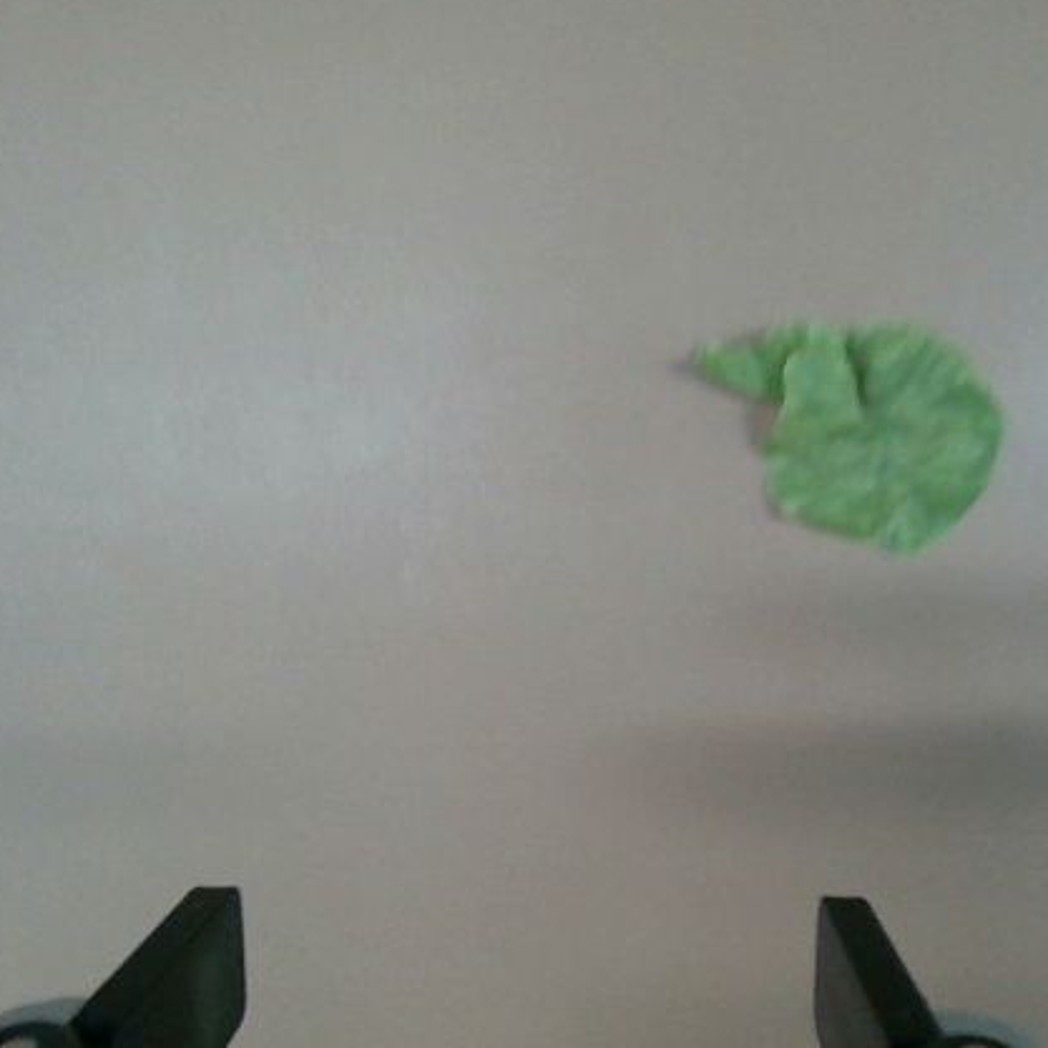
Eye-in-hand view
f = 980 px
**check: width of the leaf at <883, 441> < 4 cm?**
Nope.

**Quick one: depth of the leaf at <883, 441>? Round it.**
Roughly 18 in.

